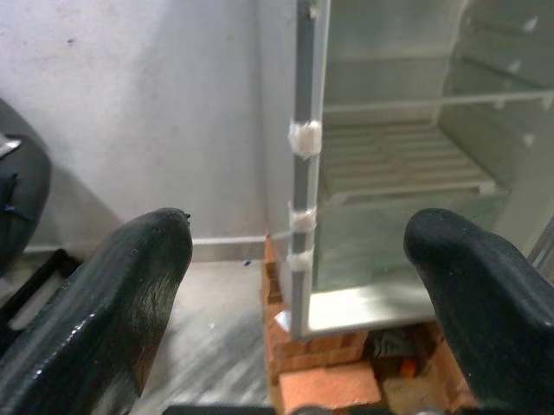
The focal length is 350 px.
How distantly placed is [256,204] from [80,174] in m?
0.47

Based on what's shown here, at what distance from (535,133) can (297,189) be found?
42.9 centimetres

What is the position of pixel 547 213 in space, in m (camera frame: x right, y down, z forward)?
(0.444, 0.011, 0.570)

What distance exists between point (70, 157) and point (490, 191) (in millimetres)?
955

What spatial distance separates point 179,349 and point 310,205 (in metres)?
0.64

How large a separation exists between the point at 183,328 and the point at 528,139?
0.89m

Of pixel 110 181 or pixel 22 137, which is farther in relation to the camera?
pixel 110 181

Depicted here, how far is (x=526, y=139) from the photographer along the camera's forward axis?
0.59m

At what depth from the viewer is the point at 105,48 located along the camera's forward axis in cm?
75.3

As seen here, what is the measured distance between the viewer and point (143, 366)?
7.6cm

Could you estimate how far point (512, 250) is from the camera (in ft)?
0.23

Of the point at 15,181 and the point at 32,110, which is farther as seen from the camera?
the point at 32,110

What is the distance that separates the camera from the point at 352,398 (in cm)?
74.9

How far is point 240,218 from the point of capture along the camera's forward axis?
1.04 metres

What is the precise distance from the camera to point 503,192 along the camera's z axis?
2.041ft

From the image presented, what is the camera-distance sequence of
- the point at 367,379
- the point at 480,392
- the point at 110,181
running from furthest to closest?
1. the point at 110,181
2. the point at 367,379
3. the point at 480,392

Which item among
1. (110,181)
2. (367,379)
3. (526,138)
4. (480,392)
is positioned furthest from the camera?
(110,181)

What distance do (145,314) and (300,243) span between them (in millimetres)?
448

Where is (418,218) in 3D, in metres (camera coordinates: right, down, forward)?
(0.039, 0.003, 0.098)

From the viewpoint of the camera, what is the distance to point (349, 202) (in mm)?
592

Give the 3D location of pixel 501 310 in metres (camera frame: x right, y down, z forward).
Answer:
(0.042, 0.020, 0.065)

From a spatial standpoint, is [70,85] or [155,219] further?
[70,85]

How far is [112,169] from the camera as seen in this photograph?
917mm
